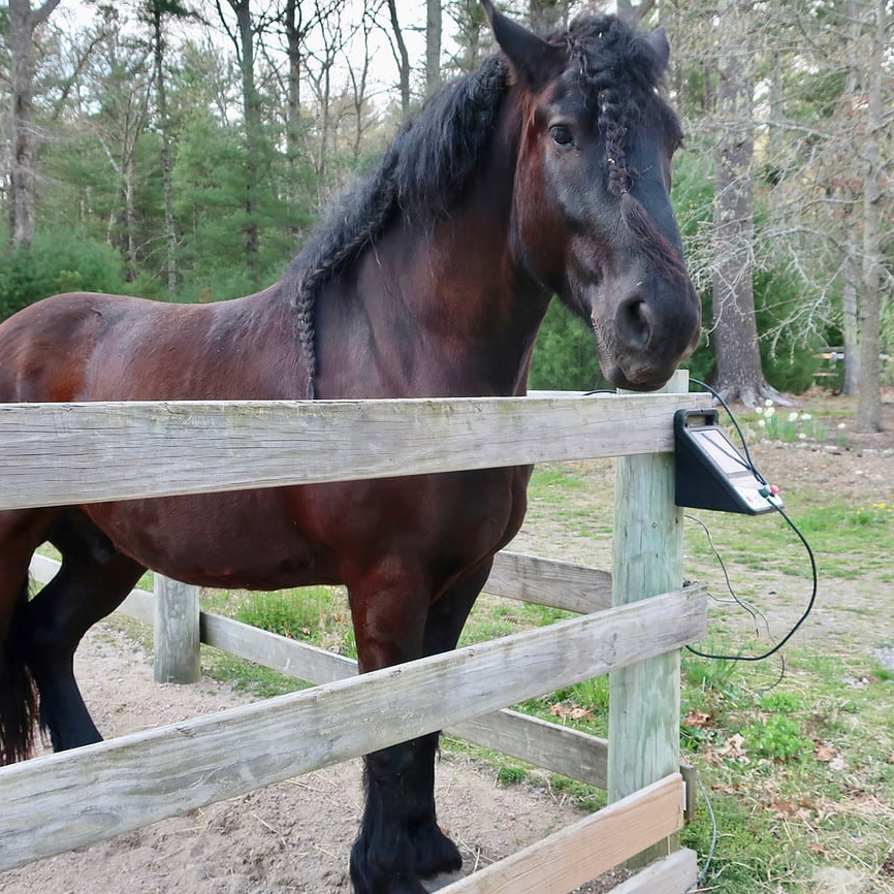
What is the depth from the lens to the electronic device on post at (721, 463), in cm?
209.4
